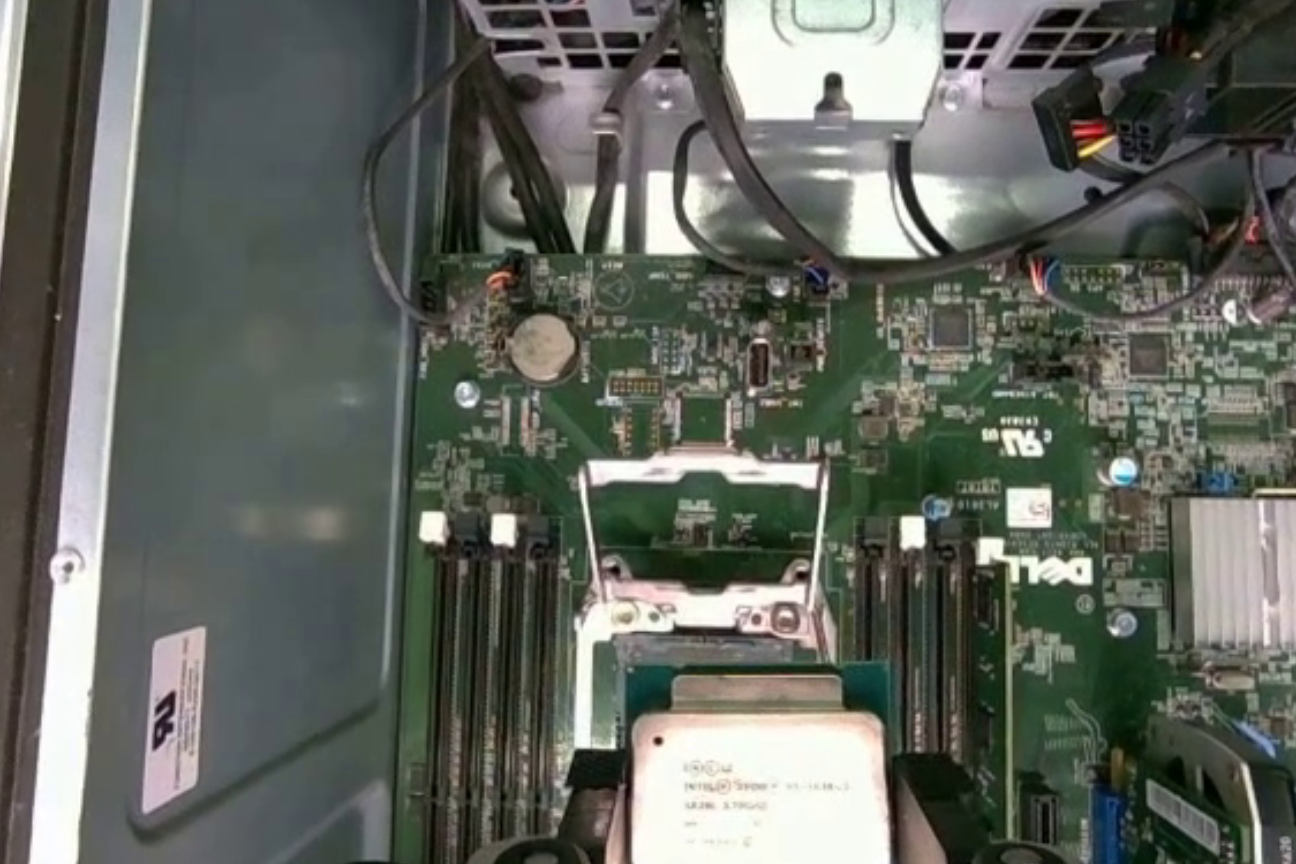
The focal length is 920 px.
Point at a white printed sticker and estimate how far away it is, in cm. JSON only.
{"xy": [176, 669], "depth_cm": 16.4}
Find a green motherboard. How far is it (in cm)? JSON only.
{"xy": [1006, 445], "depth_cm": 27.0}
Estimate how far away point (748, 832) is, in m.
0.14
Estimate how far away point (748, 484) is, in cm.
27.1
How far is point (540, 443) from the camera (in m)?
0.28
